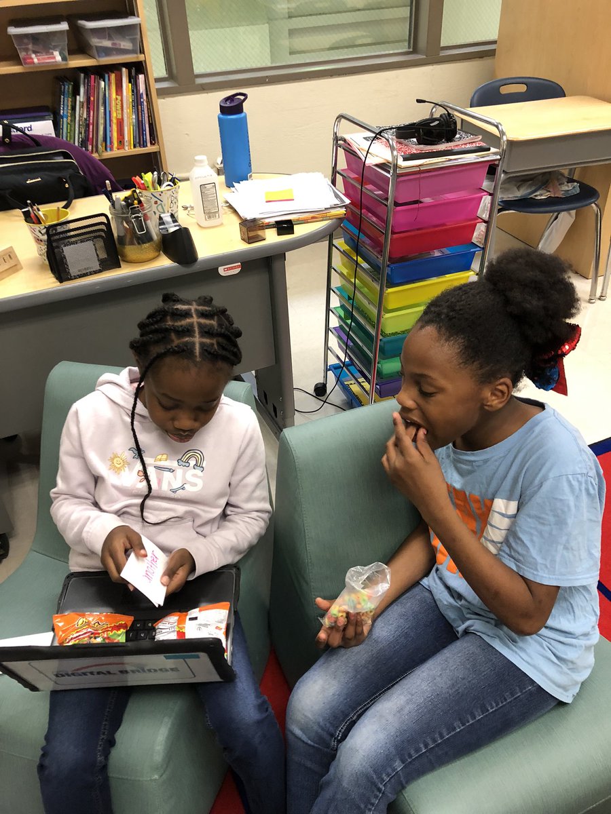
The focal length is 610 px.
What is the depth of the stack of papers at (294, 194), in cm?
188.8
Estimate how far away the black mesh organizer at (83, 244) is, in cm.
156.0
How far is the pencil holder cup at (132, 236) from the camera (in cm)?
162.5
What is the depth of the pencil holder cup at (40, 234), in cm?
160.4
